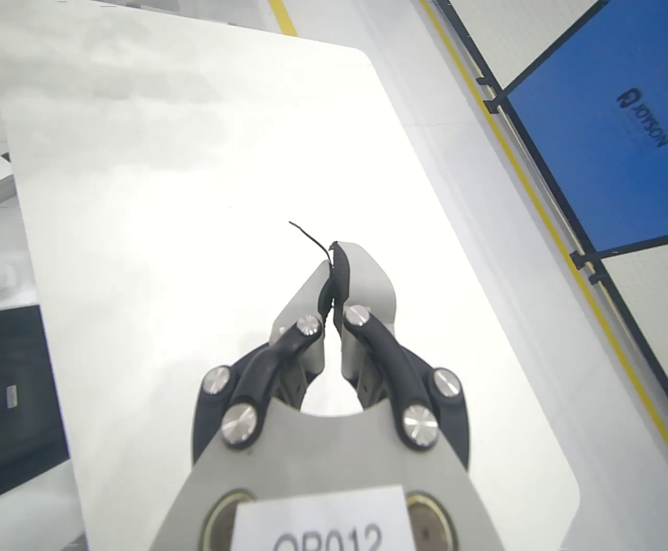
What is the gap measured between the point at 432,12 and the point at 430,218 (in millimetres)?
2209

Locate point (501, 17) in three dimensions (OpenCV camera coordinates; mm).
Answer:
(983, -1565, 1504)

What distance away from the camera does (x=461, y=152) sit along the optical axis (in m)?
1.44

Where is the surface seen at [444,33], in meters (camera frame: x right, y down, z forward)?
(0.694, -1.651, 1.705)

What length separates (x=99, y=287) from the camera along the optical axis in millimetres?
244

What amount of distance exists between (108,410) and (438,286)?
1.418 ft

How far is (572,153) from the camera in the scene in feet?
4.54

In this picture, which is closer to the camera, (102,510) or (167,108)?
(102,510)

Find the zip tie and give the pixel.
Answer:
[309,236]

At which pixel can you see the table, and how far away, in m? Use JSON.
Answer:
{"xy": [183, 172], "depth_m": 0.302}

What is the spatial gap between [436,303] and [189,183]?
1.320 feet

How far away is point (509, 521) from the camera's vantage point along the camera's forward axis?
0.33 metres

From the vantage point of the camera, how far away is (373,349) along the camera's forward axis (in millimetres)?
77

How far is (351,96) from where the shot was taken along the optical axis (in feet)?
1.42

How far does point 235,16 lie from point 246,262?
1.69m

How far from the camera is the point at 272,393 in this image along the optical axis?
0.07m

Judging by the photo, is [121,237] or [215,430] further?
[121,237]

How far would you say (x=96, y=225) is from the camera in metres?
0.26

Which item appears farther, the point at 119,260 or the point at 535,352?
the point at 535,352
